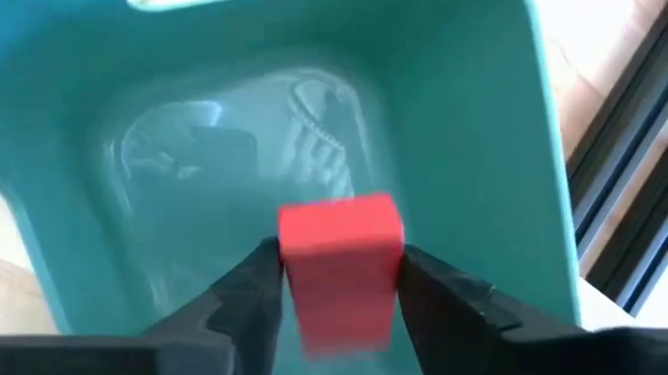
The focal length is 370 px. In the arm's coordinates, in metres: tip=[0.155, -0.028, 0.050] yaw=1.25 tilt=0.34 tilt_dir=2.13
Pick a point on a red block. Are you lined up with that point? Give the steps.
Red block: pixel (336, 255)
Going straight down, the gripper lands at: (341, 256)
Error right in the picture ≈ -0.006 m
Error up in the picture ≈ 0.005 m
Picture right, in the arm's axes = (cos(yaw), sin(yaw)) = (cos(1.25), sin(1.25)) = (0.315, 0.949)
Picture up, in the arm's axes = (-sin(yaw), cos(yaw)) = (-0.949, 0.315)
Move = error right · picture right + error up · picture up = -0.006 · (0.315, 0.949) + 0.005 · (-0.949, 0.315) = (-0.007, -0.004) m
Goal = tip + move = (0.155, -0.028) + (-0.007, -0.004) = (0.148, -0.032) m
Distance to move = √((-0.007)² + (-0.004)²) = 0.008 m
Lined up (within 0.02 m)? 0.008 < 0.02, so yes
